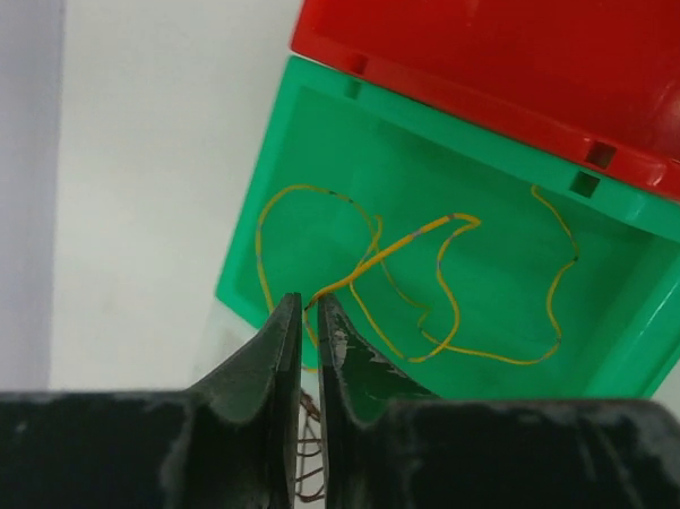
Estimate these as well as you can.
Relative to my gripper, is the red tray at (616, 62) on the left or the right?
A) left B) right
B)
Along the gripper's forward direction, how far do the fingertips have left to the red tray?
A) 147 millimeters B) 104 millimeters
B)
